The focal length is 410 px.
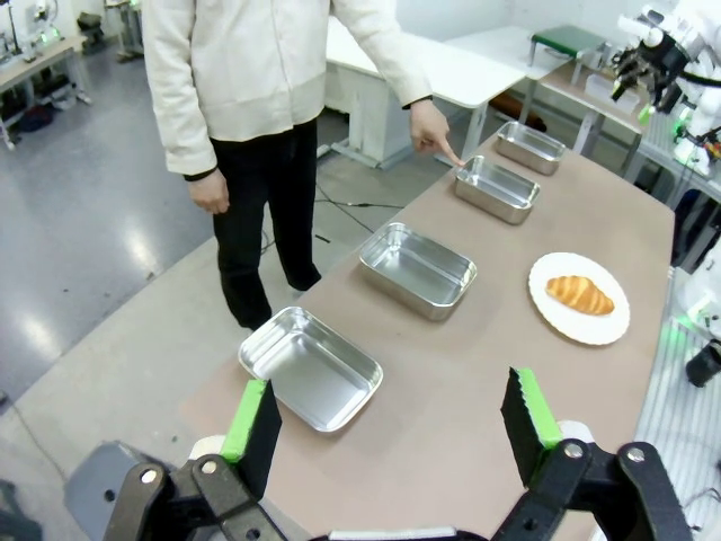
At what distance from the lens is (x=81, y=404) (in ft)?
4.449

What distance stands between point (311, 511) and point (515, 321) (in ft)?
1.486

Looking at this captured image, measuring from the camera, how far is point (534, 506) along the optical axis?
2.87 inches

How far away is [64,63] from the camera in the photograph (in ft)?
10.553

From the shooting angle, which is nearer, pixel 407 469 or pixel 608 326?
pixel 407 469

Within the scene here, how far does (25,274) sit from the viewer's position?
1.755 meters

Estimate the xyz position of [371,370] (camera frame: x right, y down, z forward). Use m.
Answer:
(0.015, 0.129, 0.552)

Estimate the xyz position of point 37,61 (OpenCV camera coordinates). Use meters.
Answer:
(-2.452, -1.634, 2.071)

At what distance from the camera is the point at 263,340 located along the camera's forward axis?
56.7 centimetres

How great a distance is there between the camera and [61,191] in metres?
2.237

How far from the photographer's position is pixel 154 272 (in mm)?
1834

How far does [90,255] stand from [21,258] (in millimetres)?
546

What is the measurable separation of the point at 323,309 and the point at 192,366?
1112 mm

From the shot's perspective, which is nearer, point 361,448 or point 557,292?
point 361,448

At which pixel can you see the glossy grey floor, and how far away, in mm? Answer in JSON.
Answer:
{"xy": [103, 259], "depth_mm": 1868}

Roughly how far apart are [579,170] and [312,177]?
0.805 metres

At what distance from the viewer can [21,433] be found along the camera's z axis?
3.974ft

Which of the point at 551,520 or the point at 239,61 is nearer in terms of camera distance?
the point at 551,520
